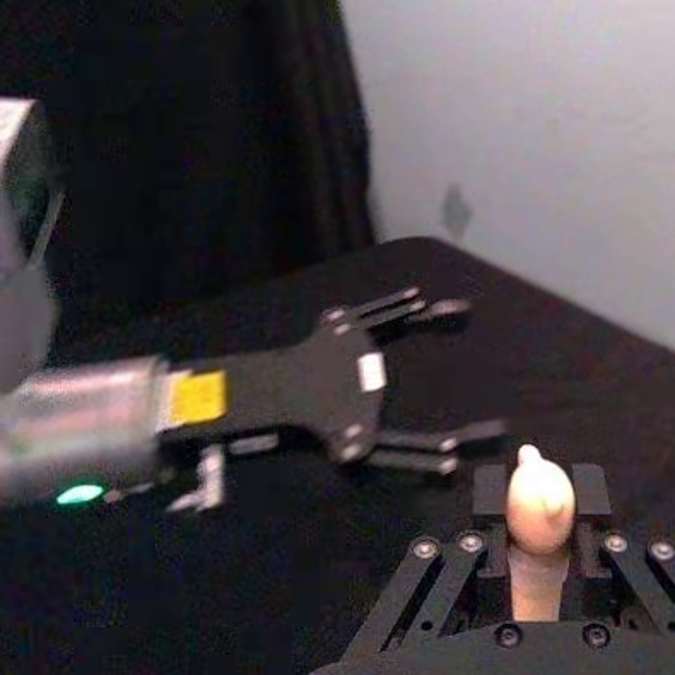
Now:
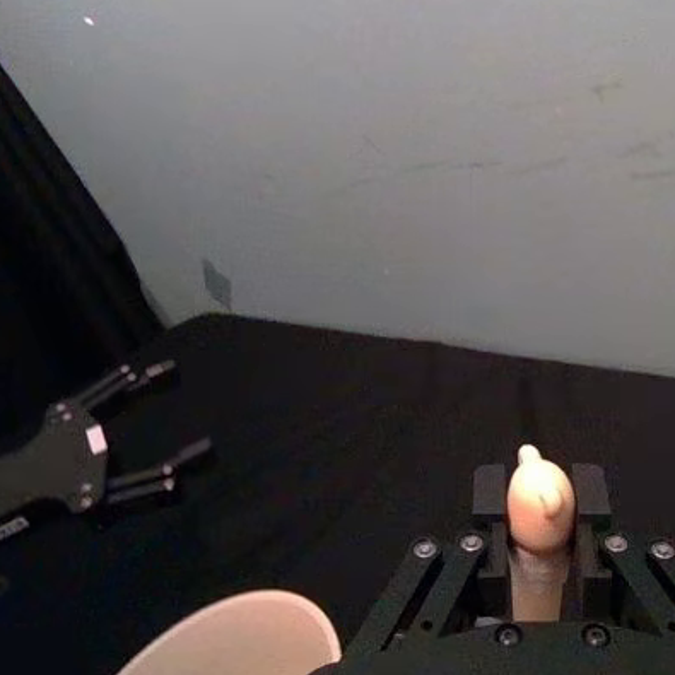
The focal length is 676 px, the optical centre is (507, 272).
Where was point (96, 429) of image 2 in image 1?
[373, 359]
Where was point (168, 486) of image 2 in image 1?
[446, 468]
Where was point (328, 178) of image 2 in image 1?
[663, 137]
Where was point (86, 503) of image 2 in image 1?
[349, 452]
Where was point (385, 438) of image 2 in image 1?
[649, 470]
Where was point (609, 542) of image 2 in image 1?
on the gripper
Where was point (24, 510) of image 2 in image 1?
[280, 430]
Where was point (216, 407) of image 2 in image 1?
[436, 348]
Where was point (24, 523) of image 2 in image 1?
[273, 443]
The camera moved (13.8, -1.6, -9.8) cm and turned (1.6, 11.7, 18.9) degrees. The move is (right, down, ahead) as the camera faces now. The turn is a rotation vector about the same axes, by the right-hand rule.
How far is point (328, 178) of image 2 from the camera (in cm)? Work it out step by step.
Same point in image 1: (663, 137)
Lens distortion: small
Corrected for the turn = (663, 137) rotated by (-1.6, -11.7, -18.9) degrees = (477, 139)
Parallax in x = 477 − 328 = 149 px
Pixels from centre = 477 − 507 = -30 px
Depth = (focal length × move right − pixels from centre × move ahead) / parallax = (676 × 13.8 − (-30) × (-9.8)) / 149 = (9328.8 − 294) / 149 = 9034.8 / 149 = 60.6 cm
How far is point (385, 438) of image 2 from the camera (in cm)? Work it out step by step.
Same point in image 1: (649, 470)
Lens distortion: small
Corrected for the turn = (649, 470) rotated by (-1.6, -11.7, -18.9) degrees = (570, 451)
Parallax in x = 570 − 385 = 185 px
Pixels from centre = 570 − 507 = 63 px
Depth = (focal length × move right − pixels from centre × move ahead) / parallax = (676 × 13.8 − 63 × (-9.8)) / 185 = (9328.8 − (-617.4)) / 185 = 9946.2 / 185 = 53.8 cm
